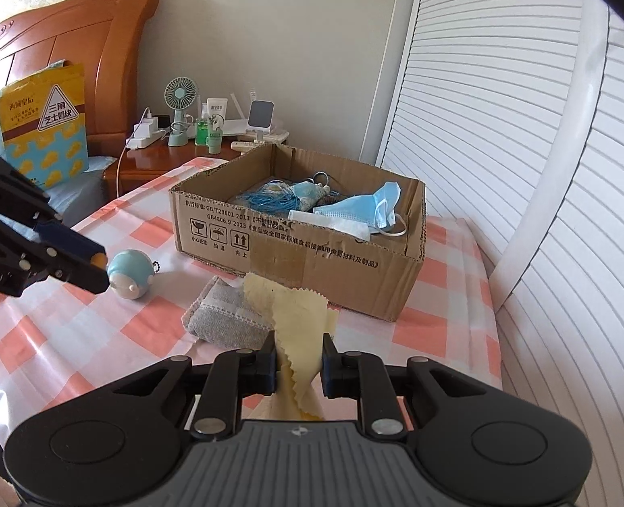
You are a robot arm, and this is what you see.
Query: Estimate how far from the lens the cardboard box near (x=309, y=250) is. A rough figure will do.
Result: 26 cm
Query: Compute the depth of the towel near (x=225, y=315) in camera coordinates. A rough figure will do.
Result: 24 cm
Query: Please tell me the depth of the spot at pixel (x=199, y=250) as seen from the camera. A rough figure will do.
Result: 31 cm
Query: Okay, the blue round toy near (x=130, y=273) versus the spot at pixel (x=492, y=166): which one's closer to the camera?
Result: The blue round toy near (x=130, y=273)
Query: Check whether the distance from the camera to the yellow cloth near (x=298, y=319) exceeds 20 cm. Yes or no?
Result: No
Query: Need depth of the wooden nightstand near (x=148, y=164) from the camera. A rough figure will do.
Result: 67 cm
